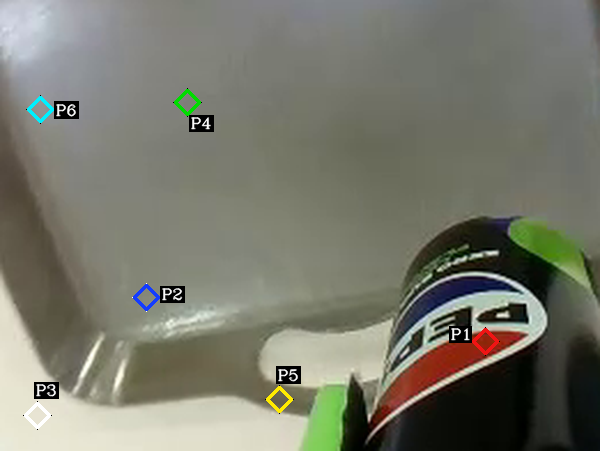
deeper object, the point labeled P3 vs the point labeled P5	The point labeled P3
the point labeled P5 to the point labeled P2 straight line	0.078 m
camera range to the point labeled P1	0.129 m
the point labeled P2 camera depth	0.381 m
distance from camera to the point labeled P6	0.351 m
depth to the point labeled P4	0.335 m
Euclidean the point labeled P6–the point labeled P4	0.070 m
